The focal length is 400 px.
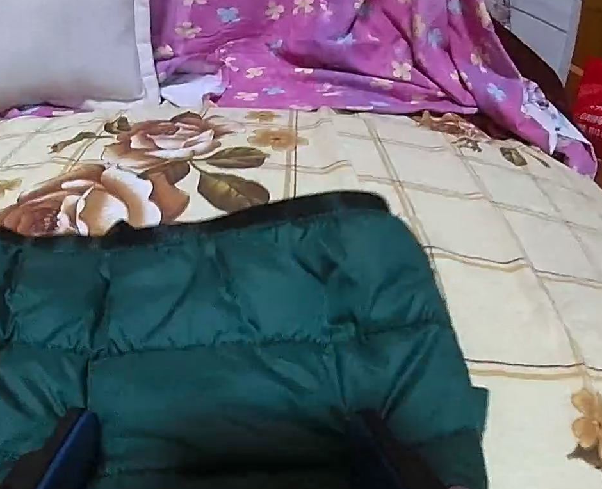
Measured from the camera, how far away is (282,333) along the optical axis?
4.63 inches

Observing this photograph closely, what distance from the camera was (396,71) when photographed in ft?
2.150

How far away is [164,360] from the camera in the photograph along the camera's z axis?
10.7 cm

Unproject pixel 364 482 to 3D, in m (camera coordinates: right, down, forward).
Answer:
(0.019, 0.060, 0.088)

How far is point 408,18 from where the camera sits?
0.648 metres

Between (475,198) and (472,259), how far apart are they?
10.2 cm

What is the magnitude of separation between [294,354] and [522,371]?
0.175m

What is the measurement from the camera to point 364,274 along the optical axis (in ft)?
0.423

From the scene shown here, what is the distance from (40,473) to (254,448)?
0.055m

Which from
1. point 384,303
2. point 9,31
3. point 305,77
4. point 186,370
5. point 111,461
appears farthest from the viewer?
point 305,77

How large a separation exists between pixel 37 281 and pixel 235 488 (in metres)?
0.098

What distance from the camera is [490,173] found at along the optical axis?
41.4 cm

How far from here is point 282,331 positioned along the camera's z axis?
0.118 m

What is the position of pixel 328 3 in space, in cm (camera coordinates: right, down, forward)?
(7.4, -45.3, 63.7)

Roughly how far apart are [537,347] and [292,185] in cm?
22.6

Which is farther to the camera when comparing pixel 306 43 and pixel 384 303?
pixel 306 43

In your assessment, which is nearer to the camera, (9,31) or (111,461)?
(111,461)

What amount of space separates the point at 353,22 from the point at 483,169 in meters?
0.402

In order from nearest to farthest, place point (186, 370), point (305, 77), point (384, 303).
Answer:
point (186, 370)
point (384, 303)
point (305, 77)

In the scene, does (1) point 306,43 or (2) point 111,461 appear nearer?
(2) point 111,461

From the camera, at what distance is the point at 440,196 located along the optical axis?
350 mm

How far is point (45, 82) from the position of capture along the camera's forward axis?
18.93 inches

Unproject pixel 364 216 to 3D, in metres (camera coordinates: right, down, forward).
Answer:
(0.024, -0.011, 0.143)
